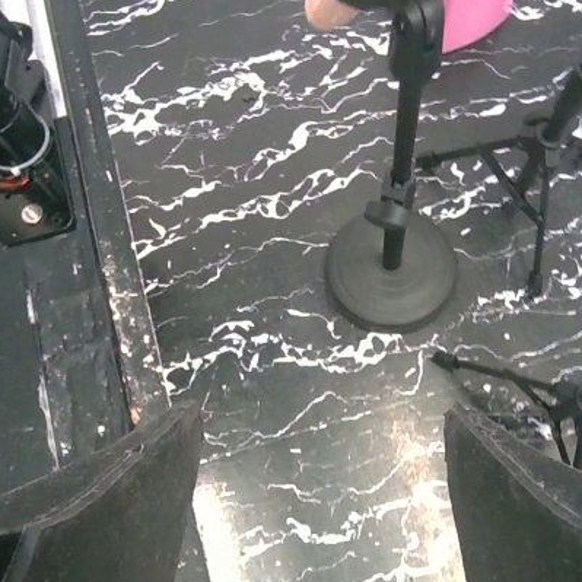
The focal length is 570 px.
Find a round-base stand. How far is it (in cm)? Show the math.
Location: (388, 301)
Endpoints: (327, 275), (457, 272)
Size in pixels = √((457 - 327)² + (275 - 272)²) = 130 px
Physical size ≈ 11.4 cm
Depth = focal length × physical size / size in pixels = 570 × 11.4 / 130 = 50.0 cm
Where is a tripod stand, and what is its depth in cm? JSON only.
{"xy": [540, 140], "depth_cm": 42.8}
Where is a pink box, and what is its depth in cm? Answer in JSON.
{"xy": [476, 6], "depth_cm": 53.5}
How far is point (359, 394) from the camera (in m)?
0.476
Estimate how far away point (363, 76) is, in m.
0.564
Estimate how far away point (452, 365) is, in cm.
46.8
